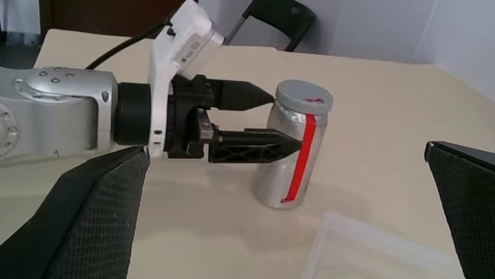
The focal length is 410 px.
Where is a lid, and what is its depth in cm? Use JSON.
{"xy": [301, 96], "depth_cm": 33.4}
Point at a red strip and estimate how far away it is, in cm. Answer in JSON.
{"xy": [311, 123], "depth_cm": 33.4}
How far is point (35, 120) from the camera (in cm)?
24.6
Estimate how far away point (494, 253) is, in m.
0.074
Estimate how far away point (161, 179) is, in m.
0.369
